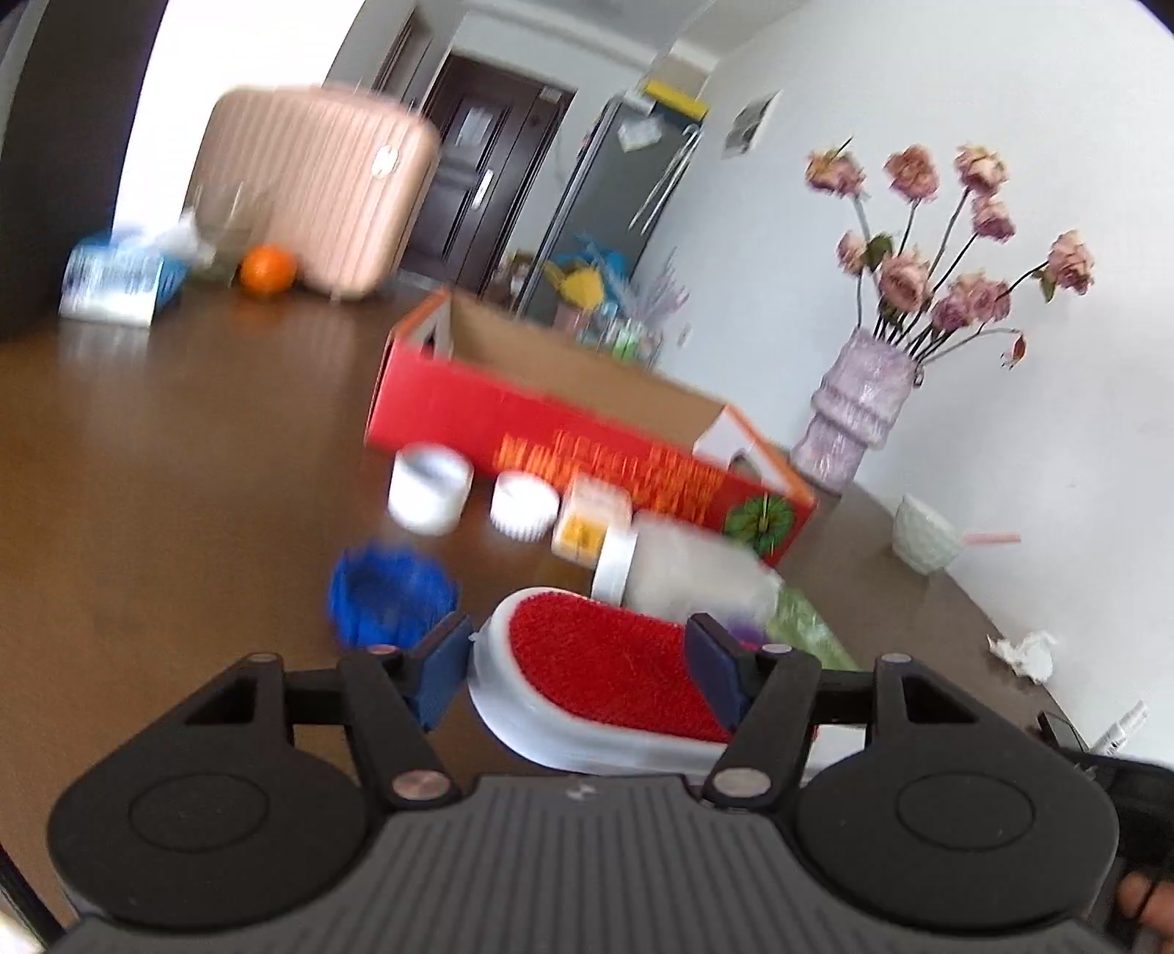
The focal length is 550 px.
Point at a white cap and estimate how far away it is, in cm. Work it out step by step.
Position in the image: (523, 508)
Endpoints: (492, 499), (557, 515)
Span in the image = √((557 − 492)² + (515 − 499)²) = 67 px
Actual span ≈ 4.0 cm
Depth = focal length × actual span / span in the image = 550 × 4.0 / 67 = 32.8 cm
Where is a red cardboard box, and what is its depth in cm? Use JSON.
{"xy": [499, 389], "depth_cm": 32.2}
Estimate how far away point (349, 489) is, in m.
0.287
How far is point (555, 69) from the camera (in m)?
3.676
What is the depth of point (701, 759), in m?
0.123
